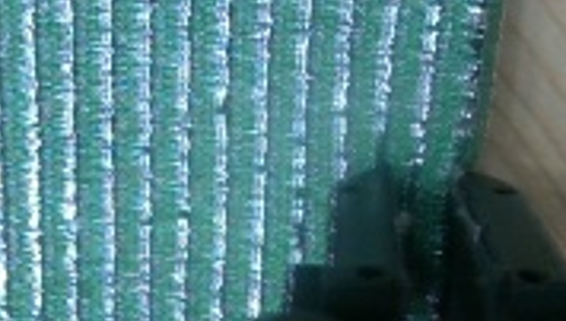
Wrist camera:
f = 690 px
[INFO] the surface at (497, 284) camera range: 0.071 metres.
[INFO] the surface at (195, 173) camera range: 0.111 metres.
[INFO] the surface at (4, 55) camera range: 0.114 metres.
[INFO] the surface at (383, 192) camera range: 0.093 metres.
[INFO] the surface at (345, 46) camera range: 0.097 metres.
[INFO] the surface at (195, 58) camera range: 0.104 metres.
